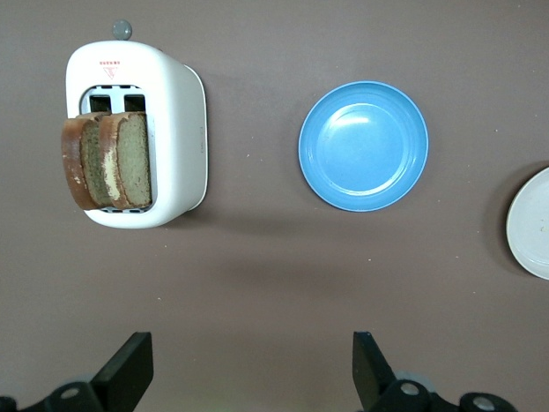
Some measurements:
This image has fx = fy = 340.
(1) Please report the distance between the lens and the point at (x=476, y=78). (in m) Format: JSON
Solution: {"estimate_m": 0.522}
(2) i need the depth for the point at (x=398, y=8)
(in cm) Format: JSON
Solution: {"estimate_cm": 50.9}
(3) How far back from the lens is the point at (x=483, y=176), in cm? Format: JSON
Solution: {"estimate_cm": 54.9}
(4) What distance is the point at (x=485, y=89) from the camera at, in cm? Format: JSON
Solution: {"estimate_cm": 52.5}
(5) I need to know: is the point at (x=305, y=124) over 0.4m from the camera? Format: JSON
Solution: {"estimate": true}
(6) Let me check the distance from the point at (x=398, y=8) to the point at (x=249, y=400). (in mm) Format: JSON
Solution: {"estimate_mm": 720}
